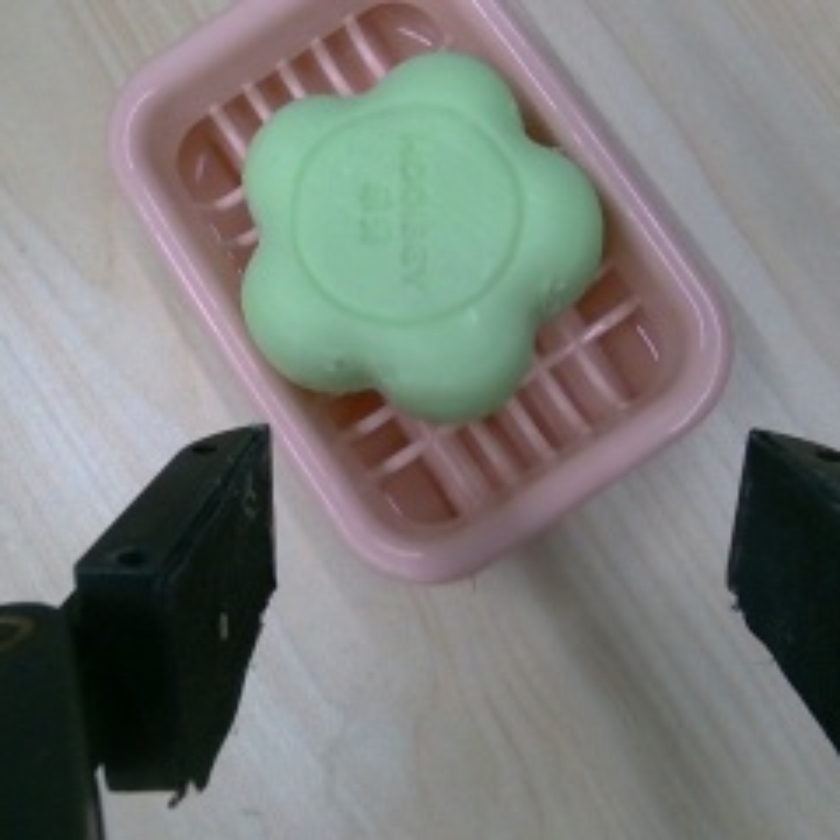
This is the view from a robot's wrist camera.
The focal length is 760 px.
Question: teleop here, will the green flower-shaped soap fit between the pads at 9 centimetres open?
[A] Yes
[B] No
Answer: A

